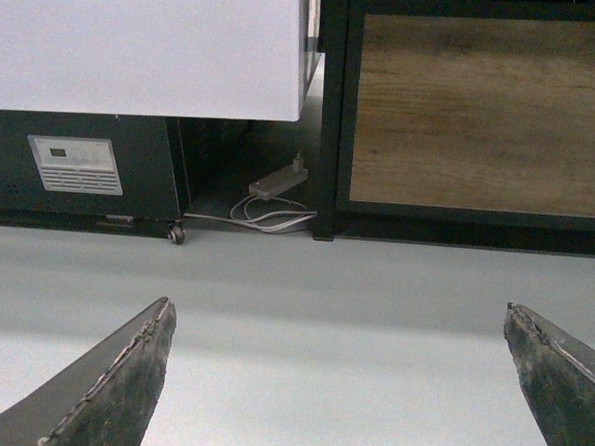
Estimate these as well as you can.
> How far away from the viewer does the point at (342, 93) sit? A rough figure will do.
876 millimetres
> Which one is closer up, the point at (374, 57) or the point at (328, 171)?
The point at (374, 57)
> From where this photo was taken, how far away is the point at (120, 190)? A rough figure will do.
1012 millimetres
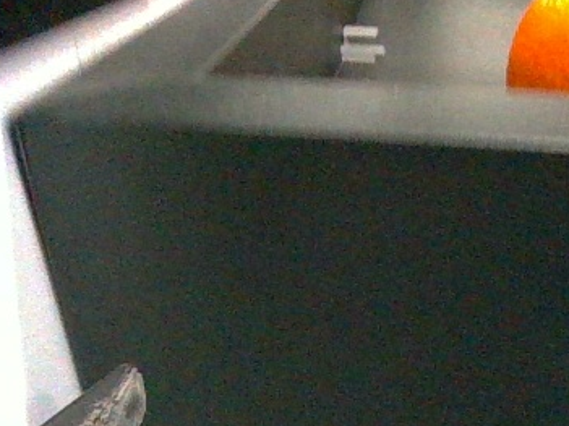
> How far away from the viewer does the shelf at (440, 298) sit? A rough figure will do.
156 millimetres
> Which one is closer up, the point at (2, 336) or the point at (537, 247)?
The point at (537, 247)
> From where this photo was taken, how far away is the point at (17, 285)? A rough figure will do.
179 millimetres
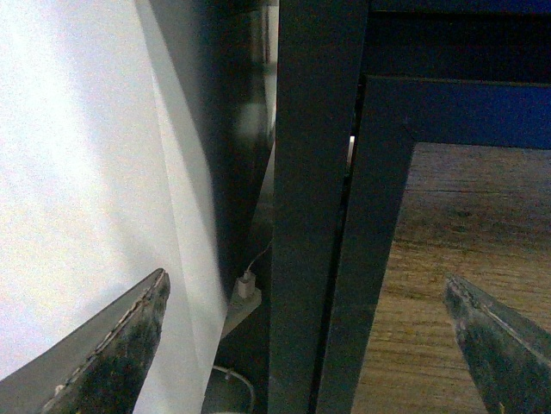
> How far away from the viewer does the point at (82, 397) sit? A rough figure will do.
64 millimetres
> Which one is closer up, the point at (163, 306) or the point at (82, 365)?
The point at (82, 365)
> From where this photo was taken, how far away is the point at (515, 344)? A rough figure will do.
75 millimetres
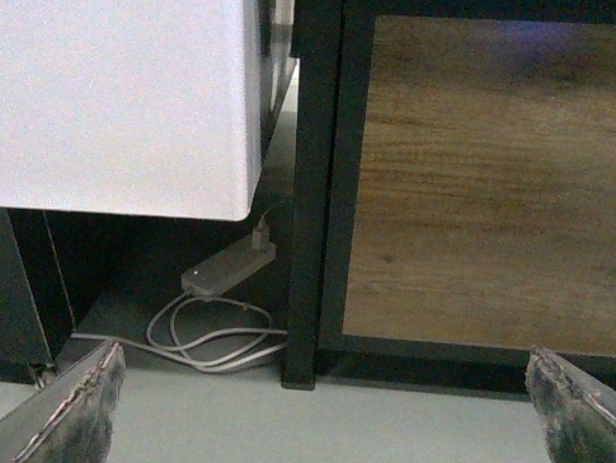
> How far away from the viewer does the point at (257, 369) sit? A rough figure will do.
833 millimetres
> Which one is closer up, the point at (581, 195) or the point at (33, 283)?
The point at (581, 195)
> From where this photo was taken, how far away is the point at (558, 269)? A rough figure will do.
647 millimetres
